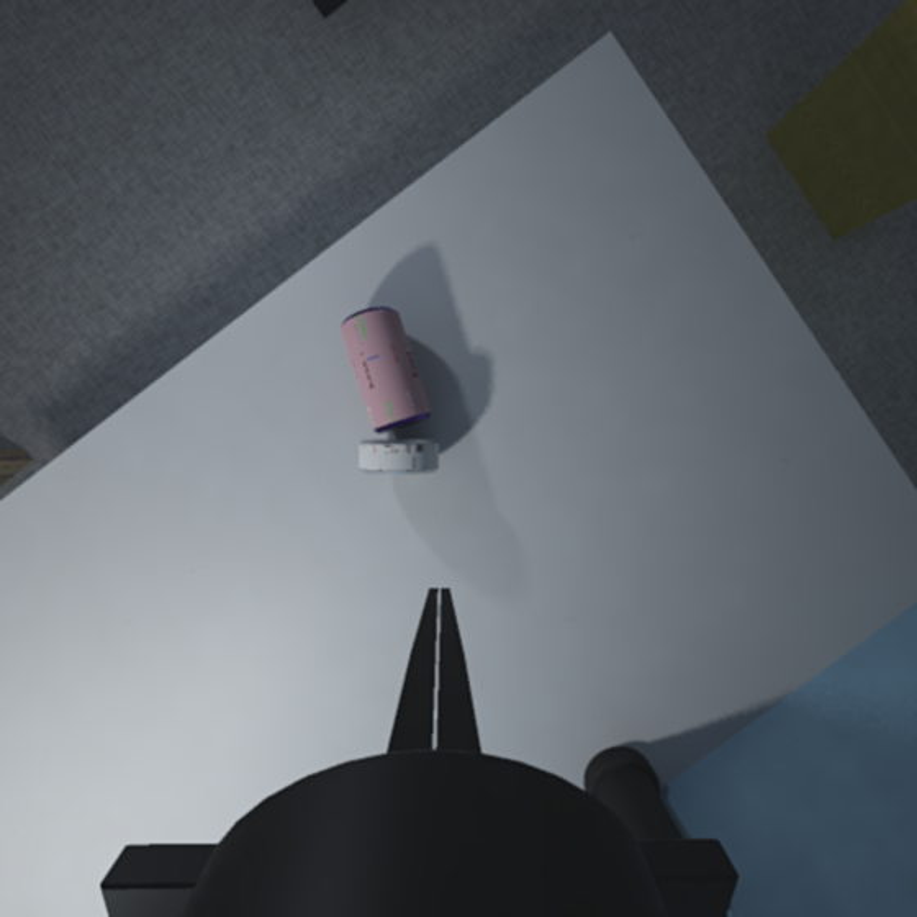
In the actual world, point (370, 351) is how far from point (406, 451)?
10.8 centimeters
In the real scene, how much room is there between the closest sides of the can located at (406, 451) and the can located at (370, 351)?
0.6 centimeters
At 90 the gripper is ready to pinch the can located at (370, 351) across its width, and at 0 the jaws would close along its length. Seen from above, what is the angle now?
70 degrees
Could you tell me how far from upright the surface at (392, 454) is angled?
87 degrees
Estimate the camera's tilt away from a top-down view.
3 degrees
